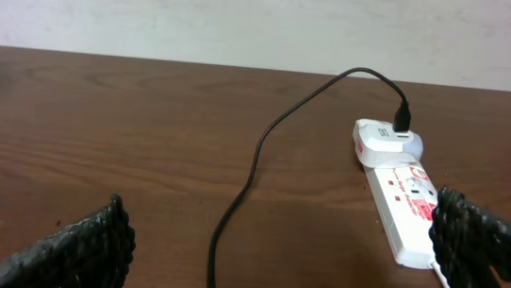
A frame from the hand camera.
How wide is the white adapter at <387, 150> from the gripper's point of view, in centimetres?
That'd be about 5.9cm.

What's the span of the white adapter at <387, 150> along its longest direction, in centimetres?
I'd put the white adapter at <387, 150> at 15.4cm.

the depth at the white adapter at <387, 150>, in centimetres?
That's 32.4cm.

